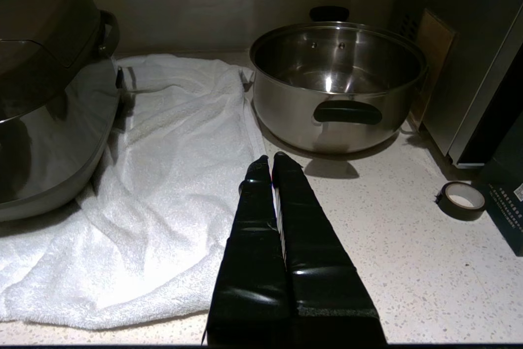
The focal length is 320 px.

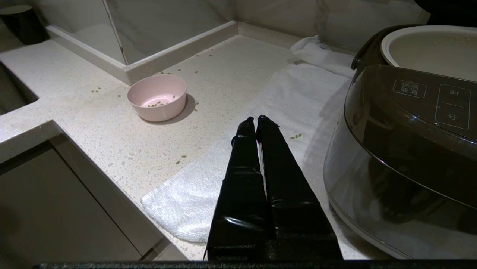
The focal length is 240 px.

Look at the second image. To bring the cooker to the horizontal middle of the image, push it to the left.
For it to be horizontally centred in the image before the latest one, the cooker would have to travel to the right.
